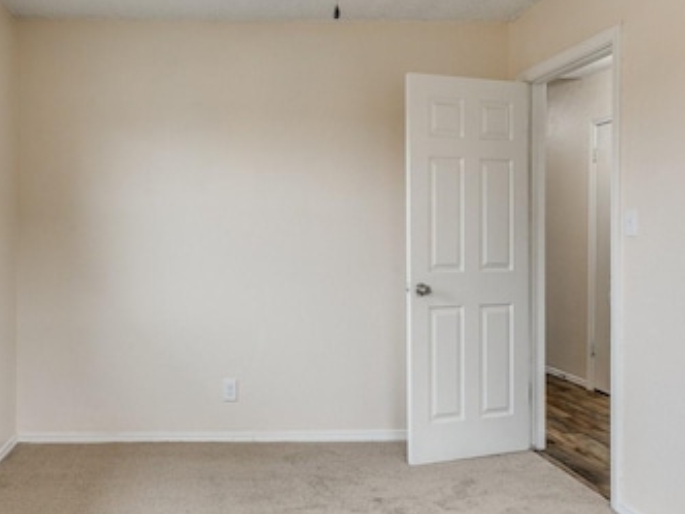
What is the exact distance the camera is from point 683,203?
2287 millimetres

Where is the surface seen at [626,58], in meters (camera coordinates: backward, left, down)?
(-2.52, -1.14, -0.83)

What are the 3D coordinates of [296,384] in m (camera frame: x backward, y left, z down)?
(-3.19, 0.29, 0.72)

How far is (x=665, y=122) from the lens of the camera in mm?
2352

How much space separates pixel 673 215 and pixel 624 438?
943mm

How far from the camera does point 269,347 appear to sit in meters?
3.15

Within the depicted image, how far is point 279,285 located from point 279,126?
0.89 metres

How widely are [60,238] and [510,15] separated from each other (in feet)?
9.17

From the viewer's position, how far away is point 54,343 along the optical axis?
2.92 meters

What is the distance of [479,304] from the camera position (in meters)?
3.07

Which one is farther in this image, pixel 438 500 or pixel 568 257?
pixel 568 257

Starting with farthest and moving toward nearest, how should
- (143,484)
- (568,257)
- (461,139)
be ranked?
(568,257)
(461,139)
(143,484)

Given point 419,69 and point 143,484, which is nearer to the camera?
point 143,484

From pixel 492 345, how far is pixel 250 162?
162 centimetres

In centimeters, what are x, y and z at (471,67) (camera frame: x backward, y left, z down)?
(-335, -71, -110)

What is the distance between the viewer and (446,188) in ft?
9.74

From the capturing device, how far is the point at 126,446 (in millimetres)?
2945

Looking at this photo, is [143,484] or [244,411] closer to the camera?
[143,484]

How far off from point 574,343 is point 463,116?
2.39m

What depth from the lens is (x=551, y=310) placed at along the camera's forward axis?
189 inches

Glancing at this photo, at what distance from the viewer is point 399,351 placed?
3.30 metres

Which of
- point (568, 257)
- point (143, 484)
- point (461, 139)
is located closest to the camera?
point (143, 484)

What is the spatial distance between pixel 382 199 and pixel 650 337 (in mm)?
1416
